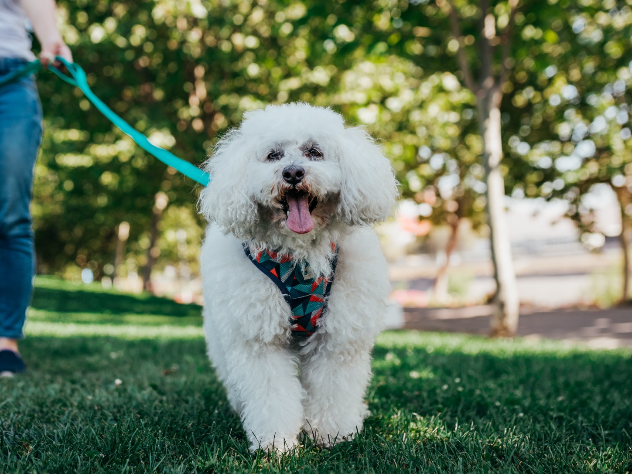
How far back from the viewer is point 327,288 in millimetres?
2361

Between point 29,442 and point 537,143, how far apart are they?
13387 mm

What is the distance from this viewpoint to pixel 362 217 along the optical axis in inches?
93.4

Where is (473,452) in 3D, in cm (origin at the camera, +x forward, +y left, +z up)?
(207, -62, -86)

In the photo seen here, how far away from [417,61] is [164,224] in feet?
63.9

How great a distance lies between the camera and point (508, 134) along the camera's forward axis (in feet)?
41.7

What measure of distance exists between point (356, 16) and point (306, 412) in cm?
688

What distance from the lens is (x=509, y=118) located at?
498 inches

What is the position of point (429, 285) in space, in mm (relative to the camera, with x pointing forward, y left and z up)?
(36799, -8022, -3431)

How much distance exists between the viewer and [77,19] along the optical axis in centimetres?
1043

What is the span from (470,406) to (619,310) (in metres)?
15.1

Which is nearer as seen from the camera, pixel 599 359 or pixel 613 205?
pixel 599 359

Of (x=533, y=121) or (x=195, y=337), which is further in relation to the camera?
(x=533, y=121)

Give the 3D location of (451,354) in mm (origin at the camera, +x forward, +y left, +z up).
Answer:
(5273, -1374, -1194)

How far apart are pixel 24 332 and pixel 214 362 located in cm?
421

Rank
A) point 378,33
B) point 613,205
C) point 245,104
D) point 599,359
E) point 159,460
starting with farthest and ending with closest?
point 613,205
point 245,104
point 378,33
point 599,359
point 159,460

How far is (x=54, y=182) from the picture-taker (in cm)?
1778

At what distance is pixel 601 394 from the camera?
11.2 ft

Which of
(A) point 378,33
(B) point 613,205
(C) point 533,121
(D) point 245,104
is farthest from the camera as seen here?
(B) point 613,205

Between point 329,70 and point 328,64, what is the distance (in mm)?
324

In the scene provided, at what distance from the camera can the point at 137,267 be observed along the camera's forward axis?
125 ft

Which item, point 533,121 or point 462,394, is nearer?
point 462,394

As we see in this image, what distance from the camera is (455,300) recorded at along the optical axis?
21.9 meters
